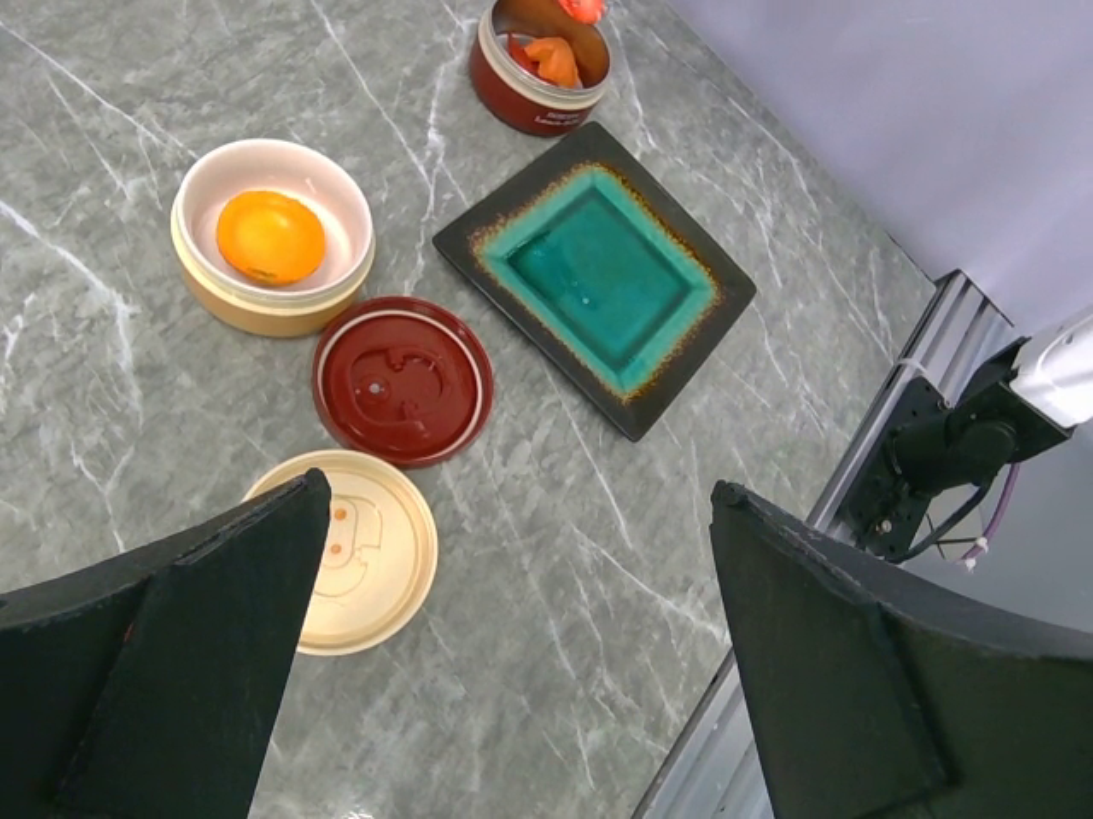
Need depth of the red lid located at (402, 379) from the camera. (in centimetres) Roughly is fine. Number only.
45
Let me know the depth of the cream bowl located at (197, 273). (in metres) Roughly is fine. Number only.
0.38
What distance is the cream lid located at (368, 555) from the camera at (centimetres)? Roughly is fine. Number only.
40
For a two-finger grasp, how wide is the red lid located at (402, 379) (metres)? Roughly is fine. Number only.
0.12
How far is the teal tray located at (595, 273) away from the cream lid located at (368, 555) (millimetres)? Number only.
280
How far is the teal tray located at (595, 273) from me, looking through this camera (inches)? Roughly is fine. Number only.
21
